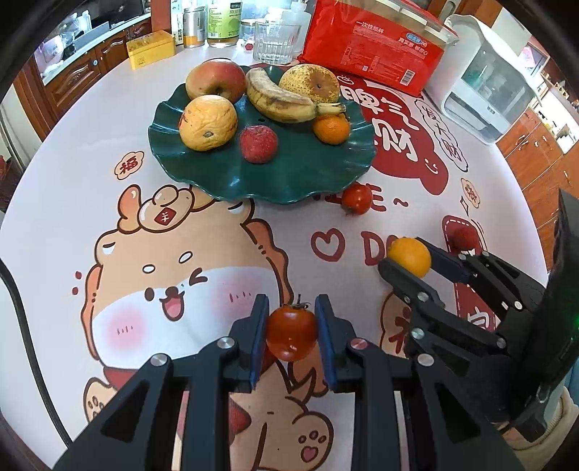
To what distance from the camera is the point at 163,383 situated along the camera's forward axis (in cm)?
5.4

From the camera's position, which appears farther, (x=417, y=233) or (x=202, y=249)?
(x=417, y=233)

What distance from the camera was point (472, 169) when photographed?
297 millimetres

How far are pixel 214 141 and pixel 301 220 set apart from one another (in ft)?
0.338

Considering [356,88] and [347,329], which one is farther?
[356,88]

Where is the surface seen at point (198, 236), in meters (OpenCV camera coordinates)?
(-0.070, -0.007, 0.163)

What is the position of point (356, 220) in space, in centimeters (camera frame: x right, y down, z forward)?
(6.1, -2.3, 19.4)

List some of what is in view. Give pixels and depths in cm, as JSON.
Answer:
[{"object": "red tomato", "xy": [291, 337], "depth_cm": 10.3}, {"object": "green plate", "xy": [297, 181], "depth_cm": 18.0}, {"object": "small red fruit", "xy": [259, 143], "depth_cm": 17.0}]

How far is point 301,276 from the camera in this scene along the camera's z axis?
165 millimetres

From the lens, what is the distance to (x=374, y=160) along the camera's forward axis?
0.762ft

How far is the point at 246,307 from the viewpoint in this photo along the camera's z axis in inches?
5.90

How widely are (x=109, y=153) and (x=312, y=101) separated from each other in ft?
0.757

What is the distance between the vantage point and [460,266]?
0.128 meters

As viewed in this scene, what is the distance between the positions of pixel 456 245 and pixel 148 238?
309mm

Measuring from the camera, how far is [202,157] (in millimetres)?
179

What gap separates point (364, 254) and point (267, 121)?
170 mm

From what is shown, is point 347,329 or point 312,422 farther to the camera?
point 312,422

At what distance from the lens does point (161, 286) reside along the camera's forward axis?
143 mm
